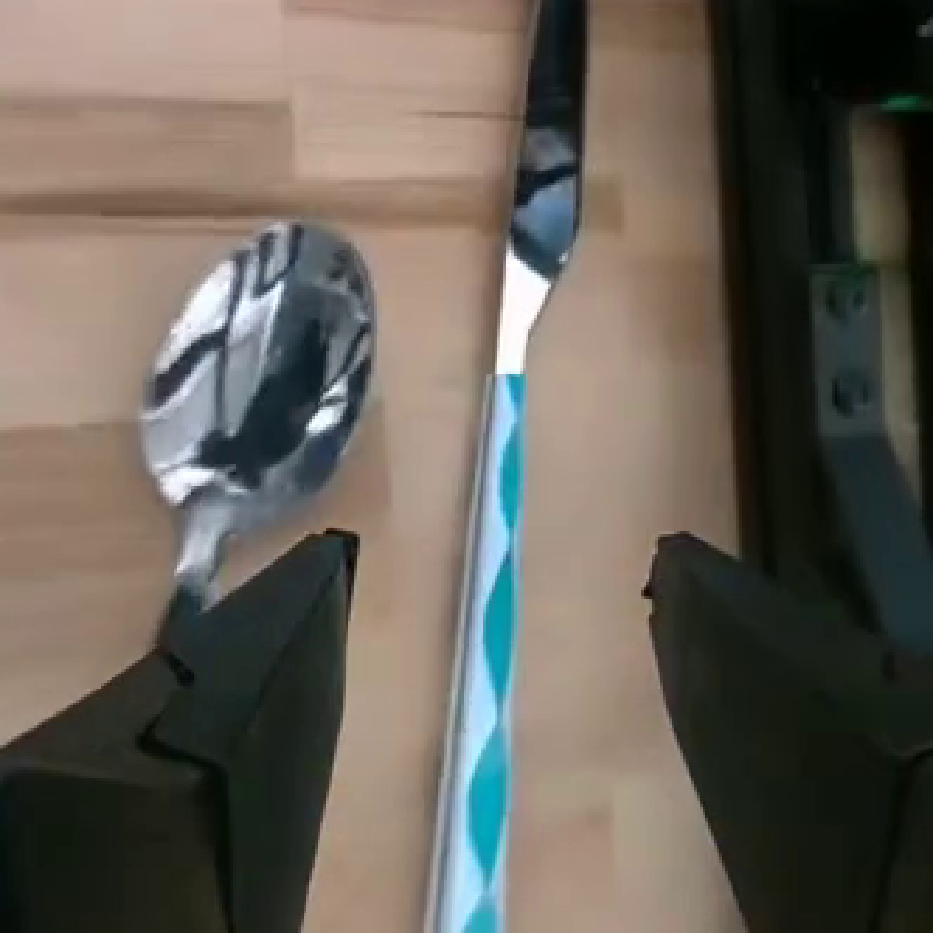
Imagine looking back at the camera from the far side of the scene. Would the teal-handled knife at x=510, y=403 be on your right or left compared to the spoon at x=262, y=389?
Left
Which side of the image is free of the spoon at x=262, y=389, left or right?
Right
